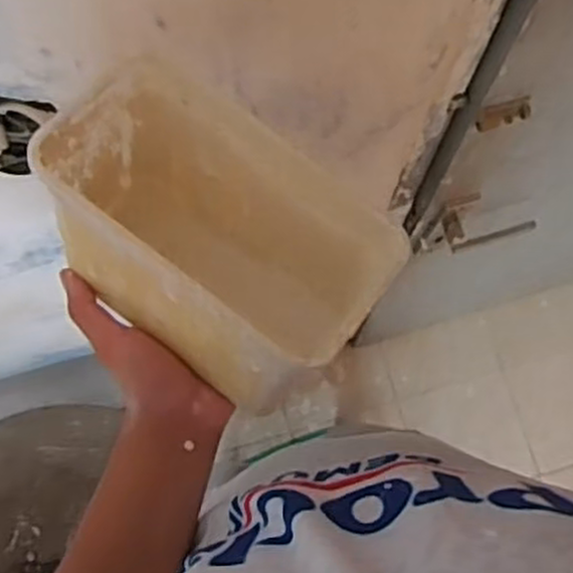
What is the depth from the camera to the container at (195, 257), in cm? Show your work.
Edge pixels: (57, 114), (350, 339)
True size parallel to the image plane ~ 22.8 cm
Size in the image = sqrt((350 - 57)**2 + (339 - 114)**2) = 369 px
Focal length ~ 770 px
Depth = focal length * true size / size in the image = 770 * 22.8 / 369 = 47.6 cm
